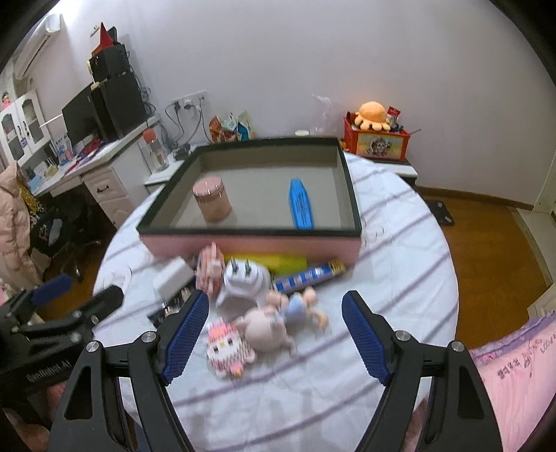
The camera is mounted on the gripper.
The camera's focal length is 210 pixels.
What depth would a depth sensor at the camera report for the surface at 296,120? -> 1.090 m
The point seen at 226,348: less than 0.4 m from camera? -> yep
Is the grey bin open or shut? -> The grey bin is open at the top.
What's the spatial distance between the blue-and-gold stick seen at 309,276 and the yellow tube seen at 278,263? -> 0.038 m
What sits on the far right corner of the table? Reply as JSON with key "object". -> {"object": "red box with an orange plush toy on top"}
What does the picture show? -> A gripper's two dark jaws reach toward a white patterned table with a bin and a pile of small colourful objects, in a room with wooden flooring.
